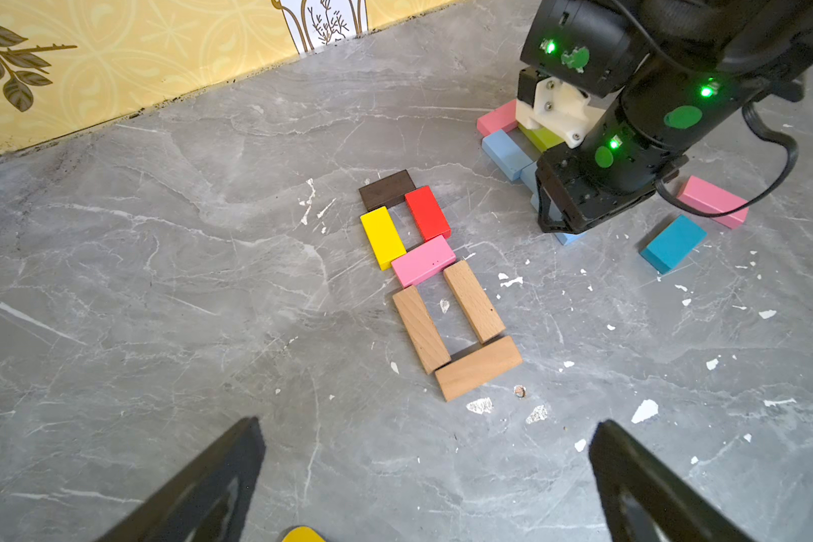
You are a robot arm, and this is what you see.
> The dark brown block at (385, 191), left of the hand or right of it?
left
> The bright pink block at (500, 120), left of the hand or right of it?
right
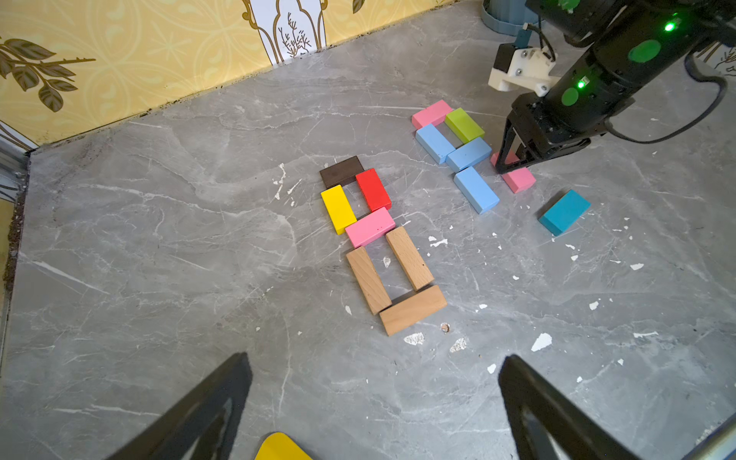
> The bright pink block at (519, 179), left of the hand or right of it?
right
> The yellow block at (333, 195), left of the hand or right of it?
left
